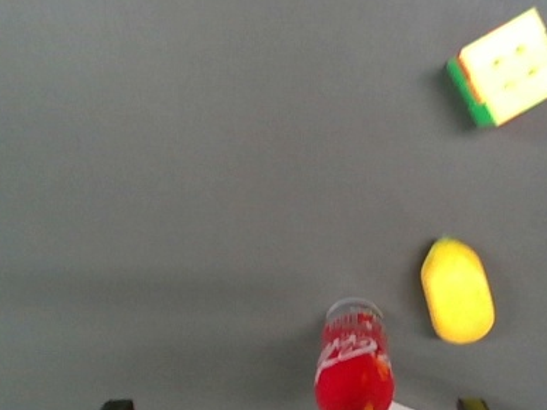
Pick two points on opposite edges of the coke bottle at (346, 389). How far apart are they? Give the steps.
Real size ≈ 4.9 cm
Endpoints: (315, 389), (393, 389)
Apparent size = 393 - 315 = 78 px
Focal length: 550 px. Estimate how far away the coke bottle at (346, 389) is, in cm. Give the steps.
Depth = focal length · real size / apparent size = 550 · 4.9 / 78 = 34.6 cm
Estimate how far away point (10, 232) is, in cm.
45.3
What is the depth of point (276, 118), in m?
0.43
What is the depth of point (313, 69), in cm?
42.6
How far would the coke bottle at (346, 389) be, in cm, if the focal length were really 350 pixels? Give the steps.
Depth = focal length · real size / apparent size = 350 · 4.9 / 78 = 22.0 cm
